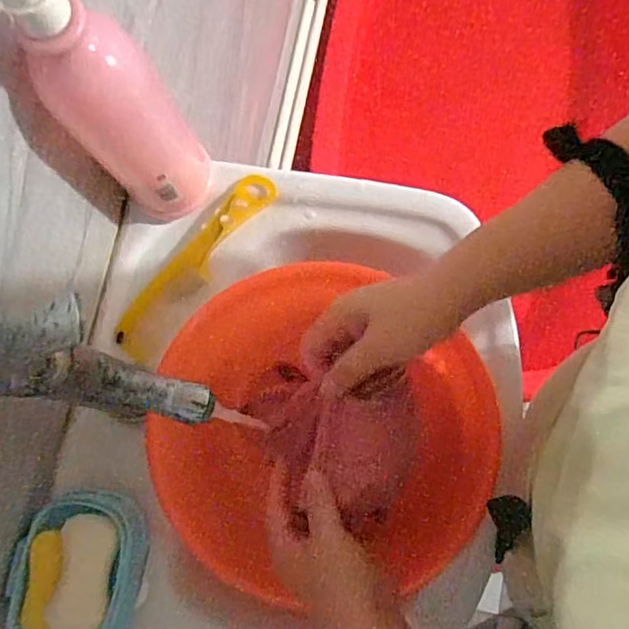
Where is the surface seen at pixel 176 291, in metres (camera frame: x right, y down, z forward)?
(-0.128, -0.019, 0.549)

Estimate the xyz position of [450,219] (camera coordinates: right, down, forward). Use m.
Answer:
(0.127, -0.086, 0.532)

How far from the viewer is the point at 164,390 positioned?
1.313ft

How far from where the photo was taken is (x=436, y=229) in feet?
1.749

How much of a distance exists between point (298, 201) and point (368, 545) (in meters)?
0.322

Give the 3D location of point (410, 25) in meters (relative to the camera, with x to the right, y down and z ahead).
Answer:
(0.244, -0.706, 1.481)

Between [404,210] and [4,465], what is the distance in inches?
15.89

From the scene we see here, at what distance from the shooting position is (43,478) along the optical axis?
468 mm

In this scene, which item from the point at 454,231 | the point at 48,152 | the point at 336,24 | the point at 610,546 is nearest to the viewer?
the point at 610,546

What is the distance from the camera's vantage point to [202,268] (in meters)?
0.553

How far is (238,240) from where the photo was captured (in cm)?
55.8

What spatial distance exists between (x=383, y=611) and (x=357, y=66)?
1.382 meters

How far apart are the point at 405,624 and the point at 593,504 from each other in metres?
0.184

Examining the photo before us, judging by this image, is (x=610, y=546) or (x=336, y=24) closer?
(x=610, y=546)

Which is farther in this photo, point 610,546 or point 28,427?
point 28,427

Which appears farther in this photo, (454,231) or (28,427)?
(454,231)

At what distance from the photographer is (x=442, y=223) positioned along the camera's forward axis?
1.750ft

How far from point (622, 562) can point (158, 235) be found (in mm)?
471

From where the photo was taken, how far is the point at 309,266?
461mm

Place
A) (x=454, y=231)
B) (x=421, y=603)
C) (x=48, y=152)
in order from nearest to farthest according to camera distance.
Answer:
(x=421, y=603), (x=48, y=152), (x=454, y=231)

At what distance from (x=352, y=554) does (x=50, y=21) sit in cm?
38.7

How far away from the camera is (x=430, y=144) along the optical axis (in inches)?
64.60

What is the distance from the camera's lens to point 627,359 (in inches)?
9.95
